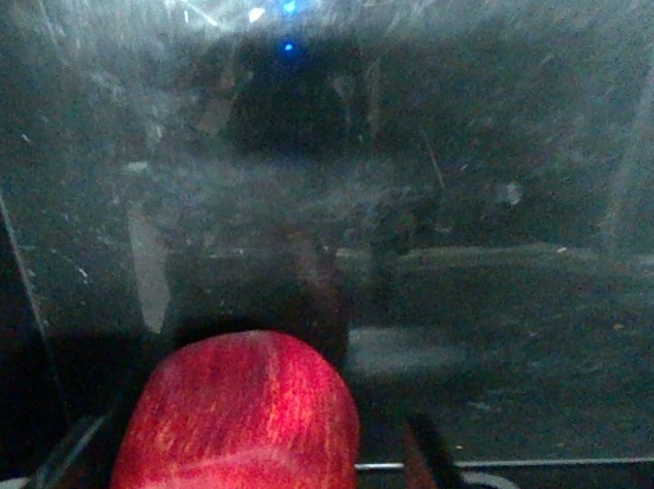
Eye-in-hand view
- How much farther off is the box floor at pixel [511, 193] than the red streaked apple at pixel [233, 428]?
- Roughly 31 mm
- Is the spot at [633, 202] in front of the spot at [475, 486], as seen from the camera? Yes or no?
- No
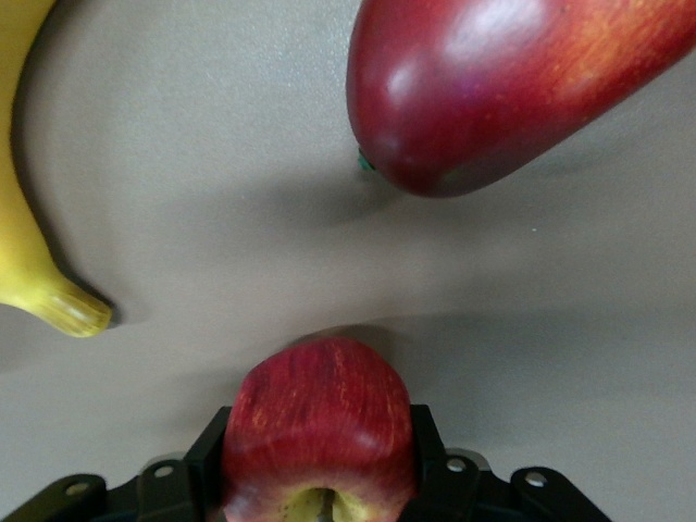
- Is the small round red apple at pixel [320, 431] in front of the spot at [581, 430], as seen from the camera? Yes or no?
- Yes
